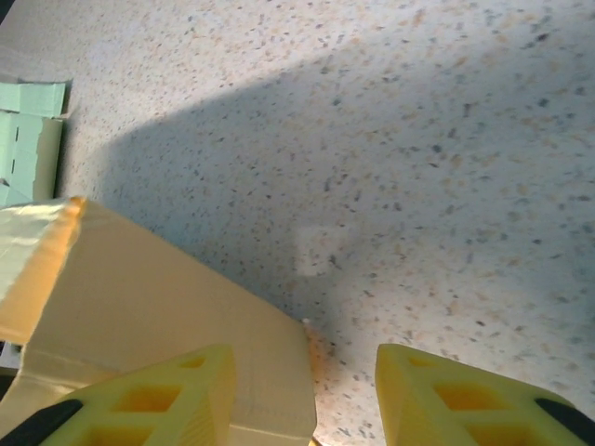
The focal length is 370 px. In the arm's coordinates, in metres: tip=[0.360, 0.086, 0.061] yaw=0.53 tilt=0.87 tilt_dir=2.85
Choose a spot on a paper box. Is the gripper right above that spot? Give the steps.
Paper box: pixel (104, 301)
Going straight down, the gripper lands at: (393, 335)
Gap right in the picture ≈ -0.033 m
Gap up in the picture ≈ 0.016 m
Picture right, in the arm's axes = (cos(yaw), sin(yaw)) = (cos(0.53), sin(0.53)) = (0.863, 0.506)
Picture up, in the arm's axes = (-sin(yaw), cos(yaw)) = (-0.506, 0.863)
Move = gap right * picture right + gap up * picture up = -0.033 * (0.863, 0.506) + 0.016 * (-0.506, 0.863) = (-0.037, -0.003) m
Target = tip + move = (0.360, 0.086) + (-0.037, -0.003) = (0.323, 0.083) m
Length of the move = sqrt((-0.037)^2 + (-0.003)^2) = 0.037 m
Lined up (within 0.02 m)? 0.037 >= 0.02, so no
